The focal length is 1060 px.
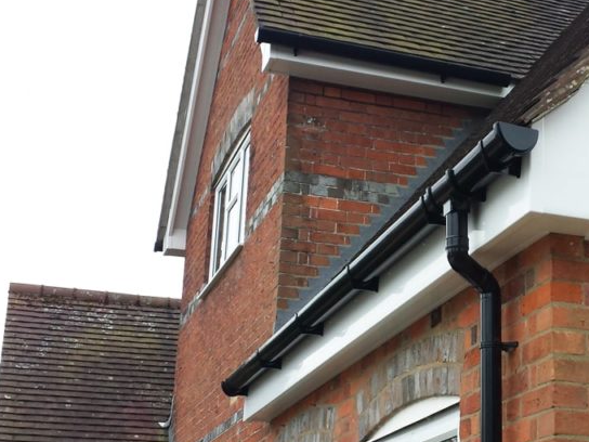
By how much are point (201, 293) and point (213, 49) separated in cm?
308

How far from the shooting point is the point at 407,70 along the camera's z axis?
923 cm

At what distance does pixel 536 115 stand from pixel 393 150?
5.23m

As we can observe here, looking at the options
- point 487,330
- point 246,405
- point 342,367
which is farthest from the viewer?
point 246,405

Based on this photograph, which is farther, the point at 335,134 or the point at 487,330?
the point at 335,134

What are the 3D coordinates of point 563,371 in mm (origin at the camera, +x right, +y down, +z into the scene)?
(1068, 595, 4204)

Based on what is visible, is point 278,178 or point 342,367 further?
point 278,178

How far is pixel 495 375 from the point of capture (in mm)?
4468

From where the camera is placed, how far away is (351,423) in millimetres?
6565

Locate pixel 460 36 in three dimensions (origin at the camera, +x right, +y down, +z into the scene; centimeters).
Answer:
(151, -168, 971)

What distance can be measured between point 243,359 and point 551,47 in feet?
13.0

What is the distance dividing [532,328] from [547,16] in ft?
22.5

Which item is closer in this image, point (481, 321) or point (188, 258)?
point (481, 321)

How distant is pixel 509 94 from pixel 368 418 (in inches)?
158

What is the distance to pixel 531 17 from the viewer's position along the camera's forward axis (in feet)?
34.6

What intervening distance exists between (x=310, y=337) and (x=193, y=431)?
5347 mm

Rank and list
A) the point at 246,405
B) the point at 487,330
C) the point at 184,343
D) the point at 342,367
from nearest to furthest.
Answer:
the point at 487,330
the point at 342,367
the point at 246,405
the point at 184,343

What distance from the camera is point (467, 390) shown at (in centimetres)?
493

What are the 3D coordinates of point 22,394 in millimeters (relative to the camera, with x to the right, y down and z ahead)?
(-3439, 2195, 13452)

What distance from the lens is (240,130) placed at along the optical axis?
11.4 metres

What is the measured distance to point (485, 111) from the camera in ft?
32.1

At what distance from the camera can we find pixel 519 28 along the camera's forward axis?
33.3ft

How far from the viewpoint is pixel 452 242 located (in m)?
4.59
